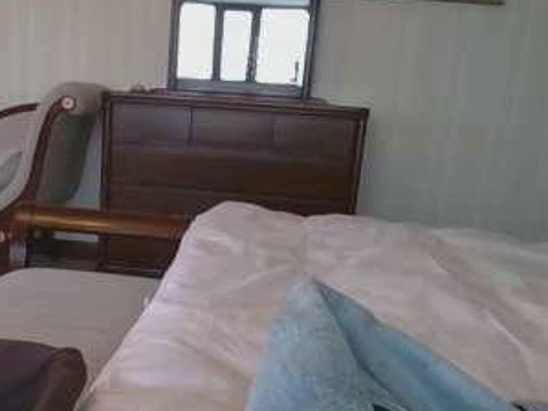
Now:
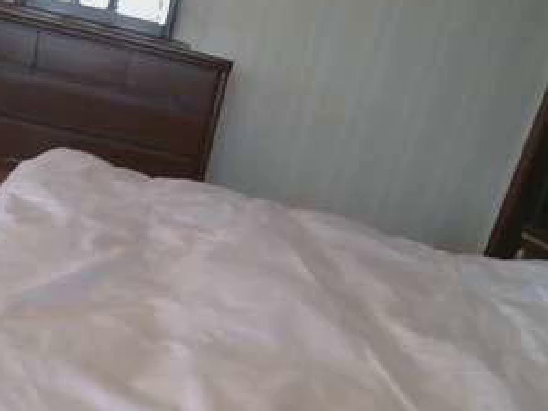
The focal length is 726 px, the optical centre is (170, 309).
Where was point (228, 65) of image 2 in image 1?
[365, 112]
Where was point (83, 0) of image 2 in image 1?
[224, 76]
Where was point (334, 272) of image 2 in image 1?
[469, 270]
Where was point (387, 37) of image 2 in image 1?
[521, 61]
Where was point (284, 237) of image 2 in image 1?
[423, 248]
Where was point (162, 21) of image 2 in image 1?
[299, 82]
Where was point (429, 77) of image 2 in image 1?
out of view
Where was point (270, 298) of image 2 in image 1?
[408, 288]
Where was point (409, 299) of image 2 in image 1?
[539, 285]
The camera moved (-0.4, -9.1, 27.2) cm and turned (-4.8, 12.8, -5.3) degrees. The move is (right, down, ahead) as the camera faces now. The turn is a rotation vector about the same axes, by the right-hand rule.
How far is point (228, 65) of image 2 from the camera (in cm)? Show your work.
Match in image 1: (365, 112)
Lens distortion: small
With the camera's turn undone = (365, 112) rotated by (4.8, -12.8, 5.3) degrees = (221, 65)
Parallax in x = 221 − 228 = -7 px, too small to triangulate
Depth ≈ 288.3 cm
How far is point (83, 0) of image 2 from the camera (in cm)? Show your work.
Match in image 1: (224, 76)
Lens distortion: small
With the camera's turn undone = (224, 76) rotated by (4.8, -12.8, 5.3) degrees = (85, 4)
Parallax in y = 4 − 0 = 4 px, too small to triangulate
Depth ≈ 315.0 cm
